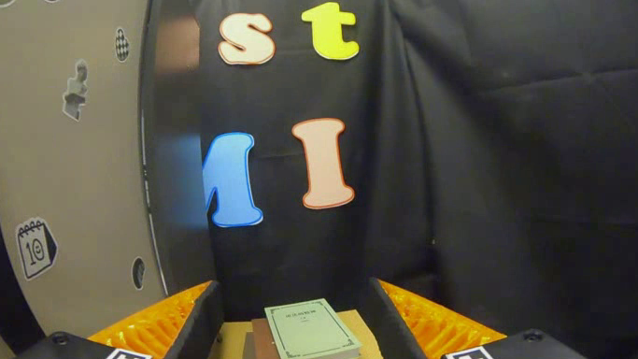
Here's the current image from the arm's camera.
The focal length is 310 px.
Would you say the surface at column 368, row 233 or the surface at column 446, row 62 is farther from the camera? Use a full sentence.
Of the two, the surface at column 368, row 233 and the surface at column 446, row 62, the farther is the surface at column 368, row 233.
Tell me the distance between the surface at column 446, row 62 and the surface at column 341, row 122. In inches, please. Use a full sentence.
The surface at column 341, row 122 lies at a distance from the surface at column 446, row 62 of about 14.5 inches.
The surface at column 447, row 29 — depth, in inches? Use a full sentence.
The z-distance from the camera to the surface at column 447, row 29 is 27.1 inches.
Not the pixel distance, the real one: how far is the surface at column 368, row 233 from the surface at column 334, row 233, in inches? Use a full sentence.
The surface at column 368, row 233 and the surface at column 334, row 233 sit about 4.1 inches from each other.
